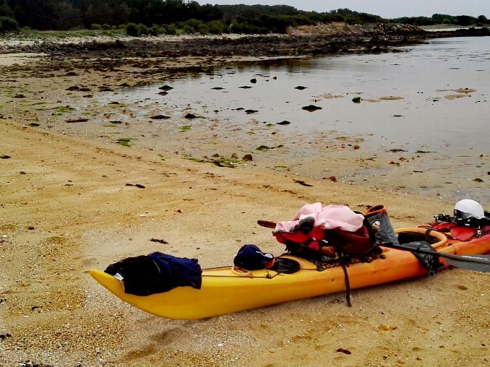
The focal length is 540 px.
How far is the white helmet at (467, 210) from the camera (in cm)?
603.9
